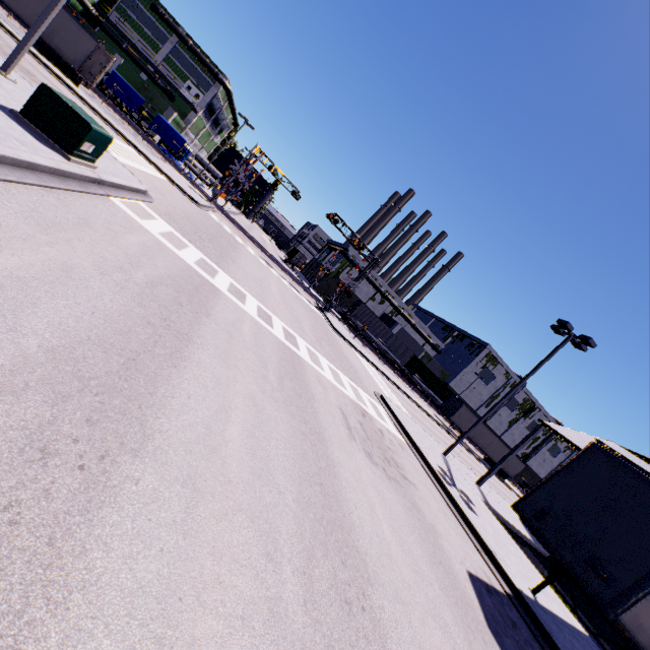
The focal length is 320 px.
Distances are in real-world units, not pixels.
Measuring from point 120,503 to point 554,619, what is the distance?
12.8 m

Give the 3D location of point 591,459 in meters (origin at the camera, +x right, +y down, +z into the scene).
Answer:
(6.74, 3.40, 8.21)

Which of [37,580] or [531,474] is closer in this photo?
[37,580]

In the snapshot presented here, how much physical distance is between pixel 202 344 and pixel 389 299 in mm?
60457

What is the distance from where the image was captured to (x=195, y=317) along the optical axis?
7.45m

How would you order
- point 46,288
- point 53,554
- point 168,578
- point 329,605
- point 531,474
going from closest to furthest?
1. point 53,554
2. point 168,578
3. point 329,605
4. point 46,288
5. point 531,474

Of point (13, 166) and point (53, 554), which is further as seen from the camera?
point (13, 166)

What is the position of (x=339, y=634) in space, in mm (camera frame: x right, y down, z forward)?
(160, 3368, 3539)

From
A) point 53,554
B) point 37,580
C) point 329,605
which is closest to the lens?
point 37,580

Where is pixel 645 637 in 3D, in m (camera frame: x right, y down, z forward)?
(6.66, 6.49, 6.75)

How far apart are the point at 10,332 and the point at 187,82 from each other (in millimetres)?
63857

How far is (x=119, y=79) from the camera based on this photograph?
36.7 metres

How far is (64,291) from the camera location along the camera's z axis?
14.9ft

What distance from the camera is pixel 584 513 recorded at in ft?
24.8

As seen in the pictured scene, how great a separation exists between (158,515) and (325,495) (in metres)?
3.25

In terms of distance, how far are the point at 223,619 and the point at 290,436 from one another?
12.0ft

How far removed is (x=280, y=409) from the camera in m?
7.03

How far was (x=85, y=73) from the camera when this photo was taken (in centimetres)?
2452

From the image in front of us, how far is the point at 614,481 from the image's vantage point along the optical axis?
7.61m

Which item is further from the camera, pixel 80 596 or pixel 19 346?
pixel 19 346

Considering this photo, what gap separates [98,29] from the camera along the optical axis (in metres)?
47.2

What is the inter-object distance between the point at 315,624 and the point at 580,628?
537 inches

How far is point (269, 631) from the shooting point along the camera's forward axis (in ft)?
9.73
